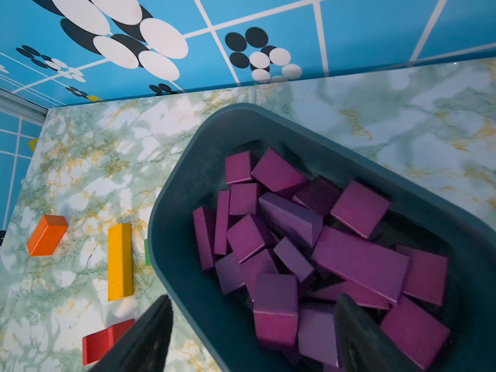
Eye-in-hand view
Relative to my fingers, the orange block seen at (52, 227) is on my left.
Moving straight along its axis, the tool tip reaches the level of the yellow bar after 16.1 cm.
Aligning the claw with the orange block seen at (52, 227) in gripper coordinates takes 31.5 cm left and 13.0 cm down.
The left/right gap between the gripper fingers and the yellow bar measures 17.1 cm left.
